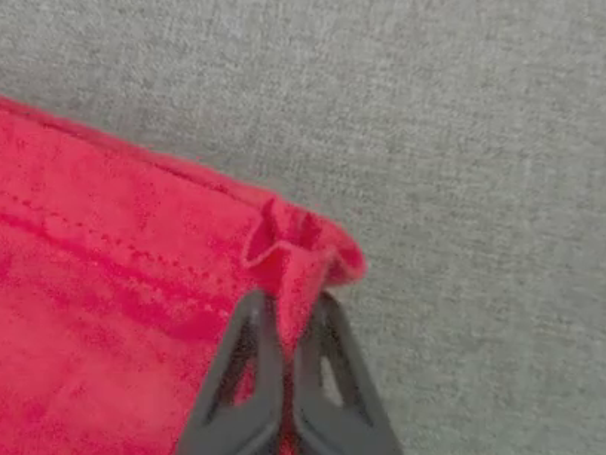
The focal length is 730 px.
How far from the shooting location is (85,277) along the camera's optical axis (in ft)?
0.509

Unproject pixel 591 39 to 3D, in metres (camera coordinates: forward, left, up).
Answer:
(0.169, -0.066, 0.043)

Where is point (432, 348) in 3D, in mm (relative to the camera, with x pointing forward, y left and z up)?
(152, -26, -25)

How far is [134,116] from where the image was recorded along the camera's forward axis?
163mm

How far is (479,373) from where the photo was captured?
15.1 cm

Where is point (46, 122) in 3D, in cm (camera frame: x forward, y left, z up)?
(15.7, 5.6, 2.3)

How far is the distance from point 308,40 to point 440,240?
54mm

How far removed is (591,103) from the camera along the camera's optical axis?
0.166 metres

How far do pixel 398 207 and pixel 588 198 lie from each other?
42mm

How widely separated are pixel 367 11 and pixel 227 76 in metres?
0.036

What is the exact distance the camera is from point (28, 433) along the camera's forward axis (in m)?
0.145

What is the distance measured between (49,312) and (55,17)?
0.068m

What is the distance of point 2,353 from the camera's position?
0.150m

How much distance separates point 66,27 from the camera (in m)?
0.166

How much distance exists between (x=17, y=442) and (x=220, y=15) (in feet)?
0.333

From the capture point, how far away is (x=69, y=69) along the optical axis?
0.541ft

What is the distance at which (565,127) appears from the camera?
0.164 meters
